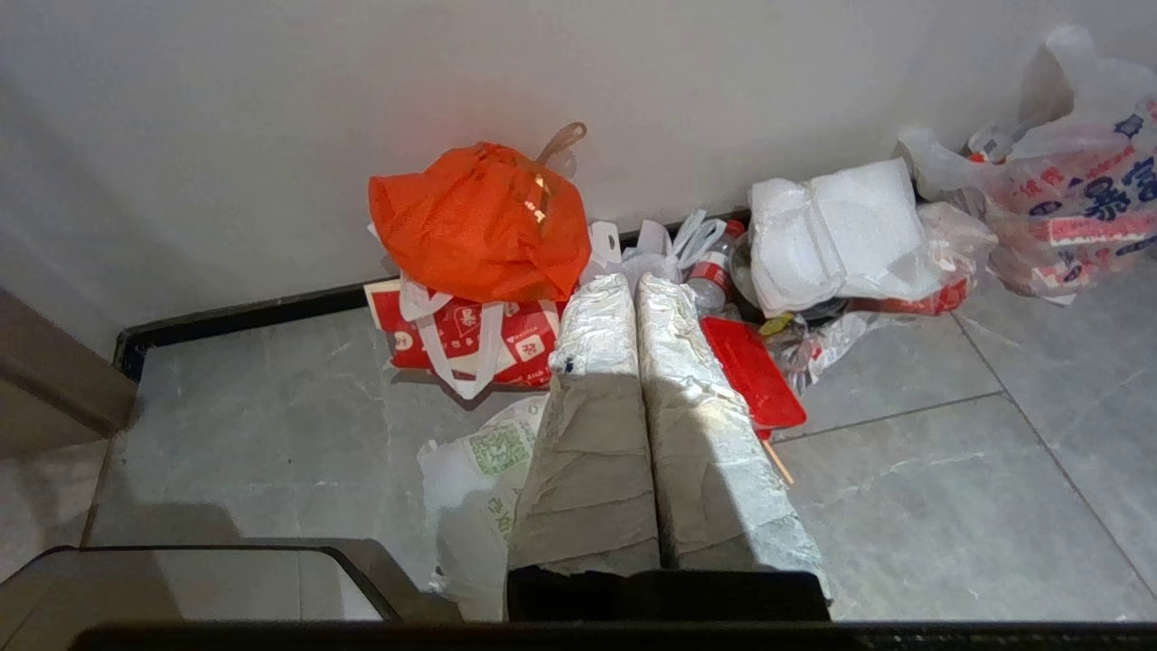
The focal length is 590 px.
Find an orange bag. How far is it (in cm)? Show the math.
Pixel: (480, 220)
Edge pixels: (372, 219), (583, 210)
Size in pixels = sqrt((583 - 372)**2 + (219 - 210)**2) = 211 px
Real size ~ 23.3 cm
Depth = focal length * real size / size in pixels = 590 * 23.3 / 211 = 65.2 cm
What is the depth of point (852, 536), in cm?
69.1
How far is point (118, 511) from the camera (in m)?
0.747
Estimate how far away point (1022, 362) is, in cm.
81.4
